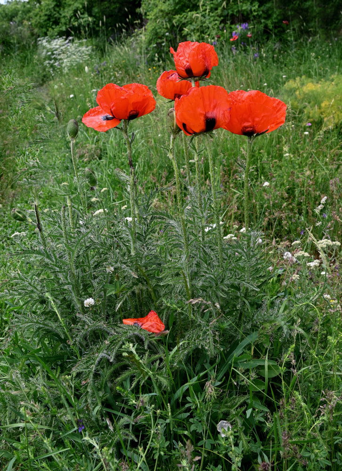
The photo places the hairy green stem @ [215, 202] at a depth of 111 cm.
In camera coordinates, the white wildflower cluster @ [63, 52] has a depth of 478 cm.
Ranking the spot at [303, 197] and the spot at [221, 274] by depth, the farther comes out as the spot at [303, 197].
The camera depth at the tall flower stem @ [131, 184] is 114 cm.
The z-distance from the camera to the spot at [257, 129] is 107 cm.
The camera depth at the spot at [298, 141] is 227 cm.
